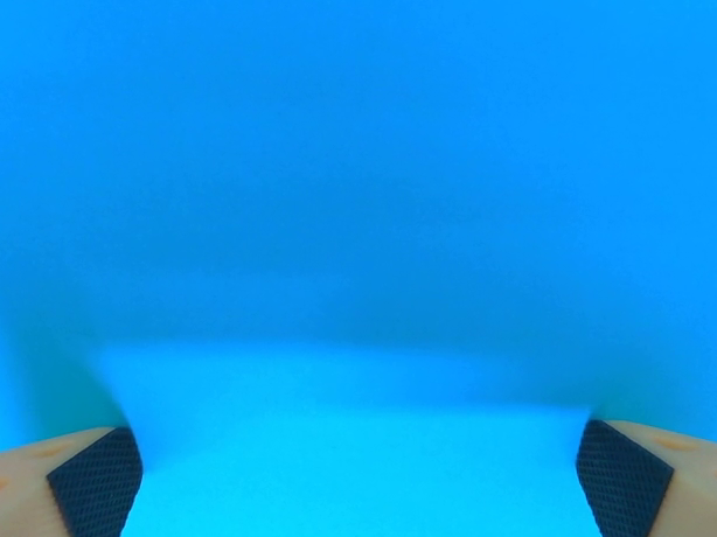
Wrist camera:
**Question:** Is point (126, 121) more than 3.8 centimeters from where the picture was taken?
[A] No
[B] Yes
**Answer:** [B] Yes

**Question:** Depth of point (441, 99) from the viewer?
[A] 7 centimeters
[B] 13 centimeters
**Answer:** [A] 7 centimeters

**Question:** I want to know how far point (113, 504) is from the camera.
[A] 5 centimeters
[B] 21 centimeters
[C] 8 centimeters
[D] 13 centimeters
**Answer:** [C] 8 centimeters

